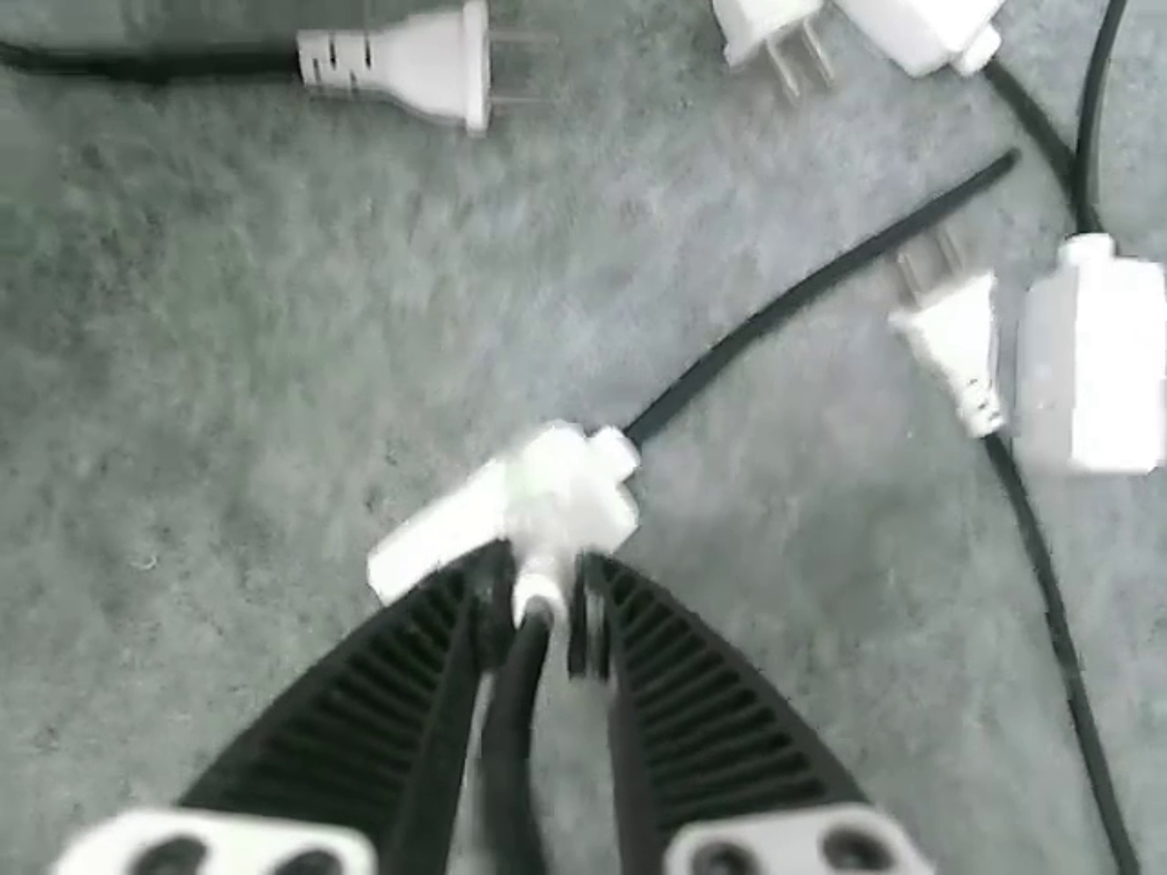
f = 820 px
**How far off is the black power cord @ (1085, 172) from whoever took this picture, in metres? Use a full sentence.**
Measured from the camera, the black power cord @ (1085, 172) is 0.217 meters away.

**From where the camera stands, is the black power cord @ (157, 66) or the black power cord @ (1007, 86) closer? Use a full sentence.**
Of the two, the black power cord @ (157, 66) and the black power cord @ (1007, 86), the one nearest the camera is the black power cord @ (157, 66).

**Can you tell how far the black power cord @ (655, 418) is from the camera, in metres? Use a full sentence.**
The black power cord @ (655, 418) has a depth from the camera of 0.189 meters.

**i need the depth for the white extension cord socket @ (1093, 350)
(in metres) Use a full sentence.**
The picture puts the white extension cord socket @ (1093, 350) at a depth of 0.190 meters.

